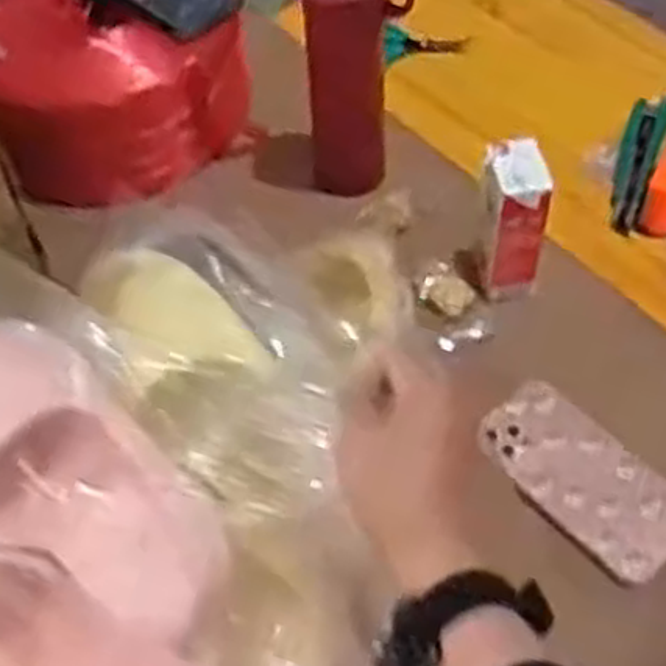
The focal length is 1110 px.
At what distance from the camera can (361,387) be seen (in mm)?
571

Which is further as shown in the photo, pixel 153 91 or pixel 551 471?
pixel 153 91

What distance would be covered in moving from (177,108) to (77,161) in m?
0.09

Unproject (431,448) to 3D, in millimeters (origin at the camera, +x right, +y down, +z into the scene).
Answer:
(47, 55, 541)

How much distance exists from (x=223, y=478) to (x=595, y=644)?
317 mm

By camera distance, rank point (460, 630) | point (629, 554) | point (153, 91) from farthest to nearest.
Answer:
1. point (153, 91)
2. point (629, 554)
3. point (460, 630)

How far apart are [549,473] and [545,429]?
0.04m

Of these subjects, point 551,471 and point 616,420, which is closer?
point 551,471

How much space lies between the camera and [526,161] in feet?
2.65

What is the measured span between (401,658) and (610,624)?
0.29 m

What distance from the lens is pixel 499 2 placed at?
1.12m

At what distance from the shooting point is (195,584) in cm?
57.7

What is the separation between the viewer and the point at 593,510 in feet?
2.55

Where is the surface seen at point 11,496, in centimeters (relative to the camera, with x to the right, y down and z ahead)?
(-17.6, 8.9, 61.0)

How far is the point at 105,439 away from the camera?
23.56 inches

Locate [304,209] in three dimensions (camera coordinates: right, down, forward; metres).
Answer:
(-0.027, -0.117, 1.049)

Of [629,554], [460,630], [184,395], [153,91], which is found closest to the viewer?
[460,630]

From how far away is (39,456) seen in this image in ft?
1.99

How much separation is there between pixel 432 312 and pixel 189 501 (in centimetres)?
35.6

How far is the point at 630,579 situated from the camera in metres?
0.75

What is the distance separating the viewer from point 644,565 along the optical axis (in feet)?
2.46

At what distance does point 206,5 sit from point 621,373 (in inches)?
19.15
